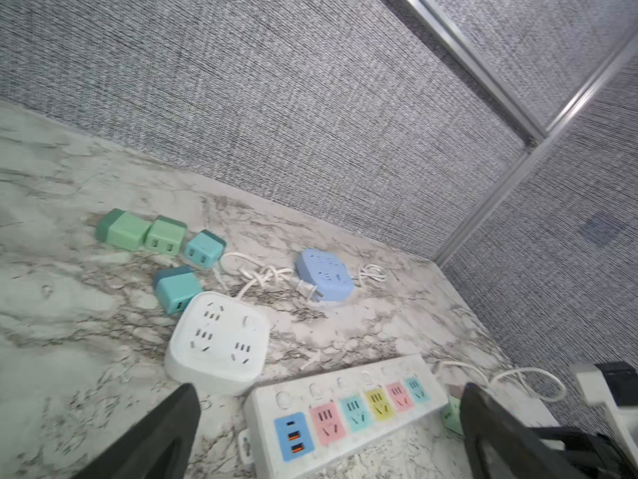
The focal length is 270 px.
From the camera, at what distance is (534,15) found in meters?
0.587

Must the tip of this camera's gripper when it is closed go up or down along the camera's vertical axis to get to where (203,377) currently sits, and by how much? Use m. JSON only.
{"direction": "down", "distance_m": 0.070}

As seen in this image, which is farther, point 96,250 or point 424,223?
point 424,223

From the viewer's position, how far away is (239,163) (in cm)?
60.8

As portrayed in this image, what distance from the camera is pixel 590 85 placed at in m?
0.710

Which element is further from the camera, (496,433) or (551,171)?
(551,171)

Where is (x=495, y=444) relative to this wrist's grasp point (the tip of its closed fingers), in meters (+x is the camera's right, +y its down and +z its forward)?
(0.047, 0.001, -0.022)

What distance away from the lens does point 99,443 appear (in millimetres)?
203

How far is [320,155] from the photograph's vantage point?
65.1 centimetres

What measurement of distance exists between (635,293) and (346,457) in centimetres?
71.6

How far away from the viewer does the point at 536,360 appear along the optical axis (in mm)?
670

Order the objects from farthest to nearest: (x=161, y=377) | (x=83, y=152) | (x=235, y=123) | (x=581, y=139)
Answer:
(x=581, y=139) > (x=235, y=123) > (x=83, y=152) > (x=161, y=377)

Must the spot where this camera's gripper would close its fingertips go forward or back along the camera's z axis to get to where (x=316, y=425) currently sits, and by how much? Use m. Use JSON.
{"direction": "forward", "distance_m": 0.168}

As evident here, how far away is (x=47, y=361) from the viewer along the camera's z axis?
8.82 inches

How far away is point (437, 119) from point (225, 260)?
605mm

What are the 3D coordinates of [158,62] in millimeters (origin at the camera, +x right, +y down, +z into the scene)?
(-281, -290, 478)

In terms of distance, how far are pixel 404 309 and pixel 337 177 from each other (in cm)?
34.2

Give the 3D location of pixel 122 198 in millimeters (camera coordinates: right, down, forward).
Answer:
(-289, -56, 400)

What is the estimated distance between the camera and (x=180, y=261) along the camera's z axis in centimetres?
37.1

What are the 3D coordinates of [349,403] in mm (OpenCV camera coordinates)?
(35, 174, 299)

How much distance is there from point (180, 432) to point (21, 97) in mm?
644

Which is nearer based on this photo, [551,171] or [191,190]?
[191,190]

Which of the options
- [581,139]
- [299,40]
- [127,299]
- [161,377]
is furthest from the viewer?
[581,139]

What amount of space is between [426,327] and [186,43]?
68.2 centimetres

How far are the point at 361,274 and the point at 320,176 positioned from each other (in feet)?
0.852

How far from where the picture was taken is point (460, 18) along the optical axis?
0.553 meters

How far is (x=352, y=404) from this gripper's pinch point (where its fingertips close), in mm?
243
